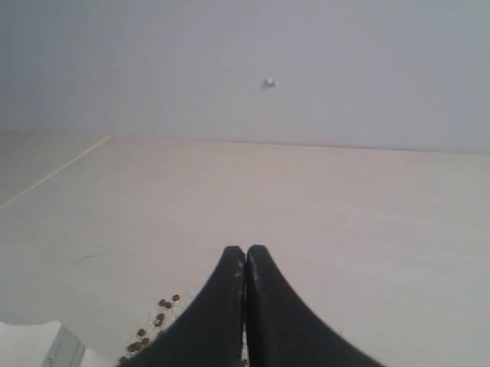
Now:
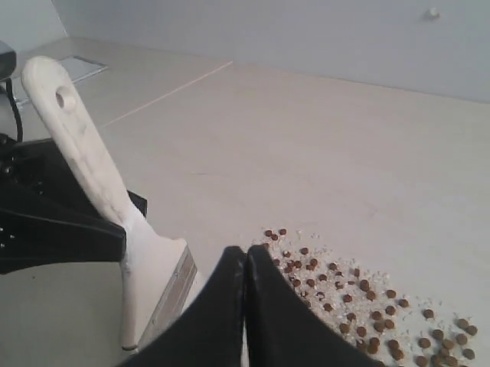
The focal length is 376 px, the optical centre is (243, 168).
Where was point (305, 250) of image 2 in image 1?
hidden
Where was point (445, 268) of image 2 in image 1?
[312, 295]
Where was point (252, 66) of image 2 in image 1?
[131, 138]
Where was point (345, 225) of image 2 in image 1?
hidden
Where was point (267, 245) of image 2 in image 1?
[162, 315]
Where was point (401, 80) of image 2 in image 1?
[261, 136]
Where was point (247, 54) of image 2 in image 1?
[124, 128]
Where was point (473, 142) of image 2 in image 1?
[322, 180]
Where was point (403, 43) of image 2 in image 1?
[255, 106]
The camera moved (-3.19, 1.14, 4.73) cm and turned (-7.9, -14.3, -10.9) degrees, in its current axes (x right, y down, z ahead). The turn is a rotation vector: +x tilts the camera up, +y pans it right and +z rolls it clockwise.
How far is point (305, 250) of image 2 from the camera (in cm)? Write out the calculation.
In image 1: hidden, so can't triangulate
Depth ~ 39.8 cm
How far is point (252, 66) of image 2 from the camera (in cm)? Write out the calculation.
In image 1: (131, 138)
Lens distortion: small
Corrected for the turn = (131, 138) rotated by (7.9, 14.3, 10.9) degrees = (239, 76)
Shift in x = 239 - 252 = -13 px
Pixels from centre = 239 - 243 = -4 px
Depth = (focal length * move right - pixels from centre * move ahead) / shift = (376 * (-3.19) - (-4) * 4.73) / (-13) = (-1199.44 - (-18.92)) / (-13) = -1180.52 / (-13) = 90.8 cm
